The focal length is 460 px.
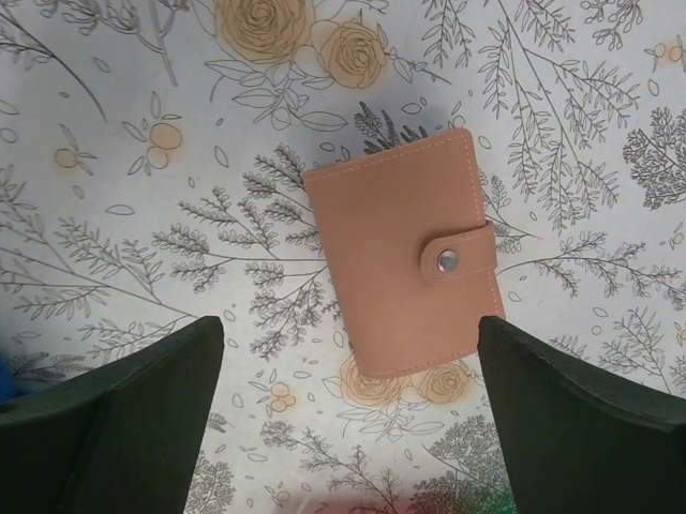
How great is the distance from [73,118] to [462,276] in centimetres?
17.8

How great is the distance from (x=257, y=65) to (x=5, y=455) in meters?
0.17

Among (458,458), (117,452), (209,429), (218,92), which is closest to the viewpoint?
(117,452)

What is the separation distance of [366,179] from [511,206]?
87mm

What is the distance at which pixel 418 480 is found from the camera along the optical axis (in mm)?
277

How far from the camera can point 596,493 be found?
7.7 cm

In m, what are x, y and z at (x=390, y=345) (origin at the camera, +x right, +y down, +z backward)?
(0.022, 0.041, -0.213)

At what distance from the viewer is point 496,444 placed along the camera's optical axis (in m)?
0.28

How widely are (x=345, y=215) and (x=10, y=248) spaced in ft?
0.49

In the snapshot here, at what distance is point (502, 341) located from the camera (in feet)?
0.42

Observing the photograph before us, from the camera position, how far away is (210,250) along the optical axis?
0.715 ft

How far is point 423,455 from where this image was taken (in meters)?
0.27

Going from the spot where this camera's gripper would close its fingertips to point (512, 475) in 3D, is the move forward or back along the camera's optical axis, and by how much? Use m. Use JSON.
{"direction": "back", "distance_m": 0.029}

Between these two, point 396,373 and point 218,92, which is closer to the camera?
point 218,92

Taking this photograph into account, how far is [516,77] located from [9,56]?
21.3 centimetres

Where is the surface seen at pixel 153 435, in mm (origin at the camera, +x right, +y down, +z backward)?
(-41, 39, -100)

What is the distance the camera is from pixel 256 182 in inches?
8.31

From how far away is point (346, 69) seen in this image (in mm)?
201

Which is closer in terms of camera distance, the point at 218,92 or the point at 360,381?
the point at 218,92

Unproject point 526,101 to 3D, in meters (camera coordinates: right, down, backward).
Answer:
(0.087, -0.074, -0.215)

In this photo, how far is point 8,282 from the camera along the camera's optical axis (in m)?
0.21

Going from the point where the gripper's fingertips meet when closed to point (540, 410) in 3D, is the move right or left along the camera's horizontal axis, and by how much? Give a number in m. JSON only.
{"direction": "right", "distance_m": 0.041}

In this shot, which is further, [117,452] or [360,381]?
[360,381]

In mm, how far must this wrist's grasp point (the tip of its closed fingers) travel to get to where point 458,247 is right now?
73

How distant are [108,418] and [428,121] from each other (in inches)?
7.01

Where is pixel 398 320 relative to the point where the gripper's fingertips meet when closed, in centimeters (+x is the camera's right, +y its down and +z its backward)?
(2.2, 0.9, -6.0)

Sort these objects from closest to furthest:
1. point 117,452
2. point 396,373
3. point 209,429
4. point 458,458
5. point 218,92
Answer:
point 117,452, point 218,92, point 396,373, point 209,429, point 458,458
